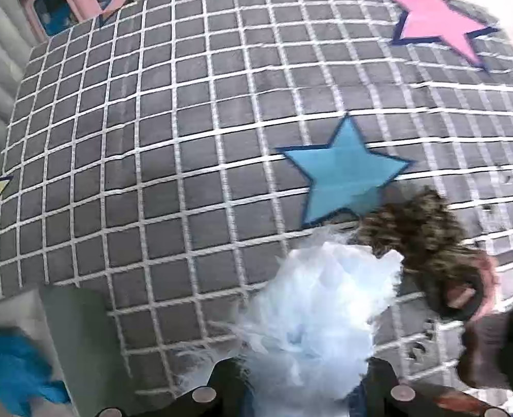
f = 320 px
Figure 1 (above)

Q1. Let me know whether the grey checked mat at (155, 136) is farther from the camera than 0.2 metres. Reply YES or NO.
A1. YES

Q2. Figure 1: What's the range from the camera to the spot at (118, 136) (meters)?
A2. 0.339

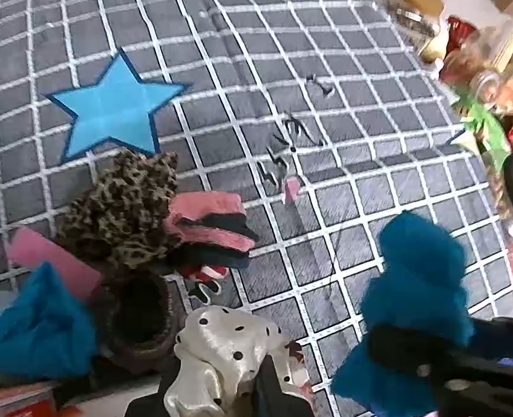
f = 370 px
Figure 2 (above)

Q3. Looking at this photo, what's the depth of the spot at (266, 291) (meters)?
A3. 0.279

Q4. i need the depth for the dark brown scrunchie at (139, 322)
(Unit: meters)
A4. 0.190

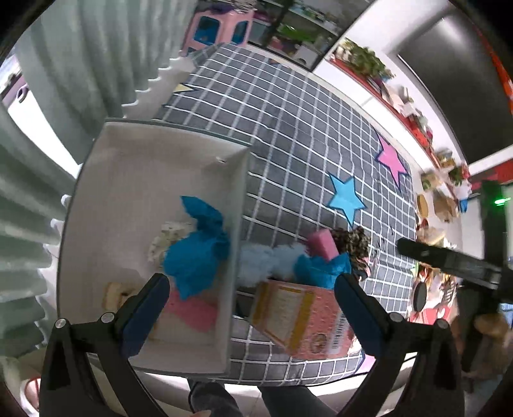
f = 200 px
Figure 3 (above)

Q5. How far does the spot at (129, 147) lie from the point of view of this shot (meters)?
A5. 0.239

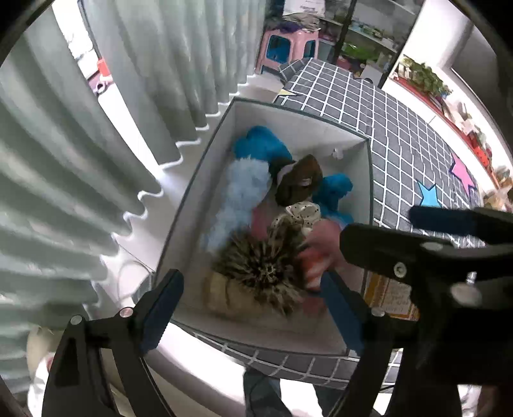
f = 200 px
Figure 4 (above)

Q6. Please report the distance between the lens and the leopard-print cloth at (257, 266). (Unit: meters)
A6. 0.211

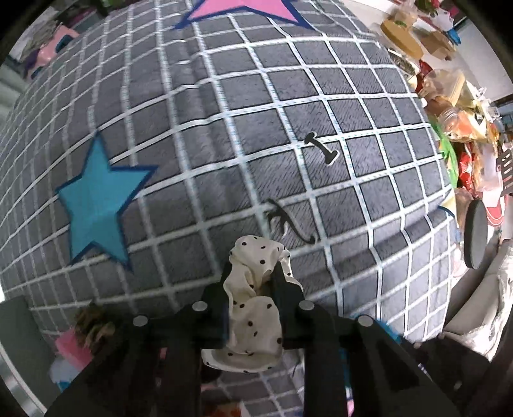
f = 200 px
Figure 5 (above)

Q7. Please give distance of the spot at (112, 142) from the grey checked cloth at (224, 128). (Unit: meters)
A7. 0.101

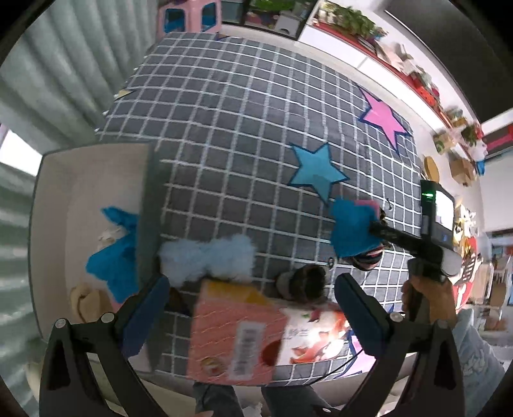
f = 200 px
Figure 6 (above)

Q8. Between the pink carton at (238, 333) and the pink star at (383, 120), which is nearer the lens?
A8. pink carton

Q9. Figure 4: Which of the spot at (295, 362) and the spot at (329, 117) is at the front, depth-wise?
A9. spot at (295, 362)

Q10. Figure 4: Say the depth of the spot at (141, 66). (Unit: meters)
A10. 0.432

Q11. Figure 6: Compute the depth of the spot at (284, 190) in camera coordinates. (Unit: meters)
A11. 0.318

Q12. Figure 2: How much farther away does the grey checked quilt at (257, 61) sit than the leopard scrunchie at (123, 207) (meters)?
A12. 0.133

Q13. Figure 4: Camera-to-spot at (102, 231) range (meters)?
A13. 0.664

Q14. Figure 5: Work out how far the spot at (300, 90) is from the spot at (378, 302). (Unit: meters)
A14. 0.201

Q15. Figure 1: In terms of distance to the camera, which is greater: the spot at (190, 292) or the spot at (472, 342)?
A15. spot at (190, 292)

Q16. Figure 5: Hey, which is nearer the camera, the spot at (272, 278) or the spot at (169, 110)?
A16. spot at (272, 278)

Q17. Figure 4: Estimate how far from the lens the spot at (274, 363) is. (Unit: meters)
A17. 0.212

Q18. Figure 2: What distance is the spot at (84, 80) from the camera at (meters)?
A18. 0.311

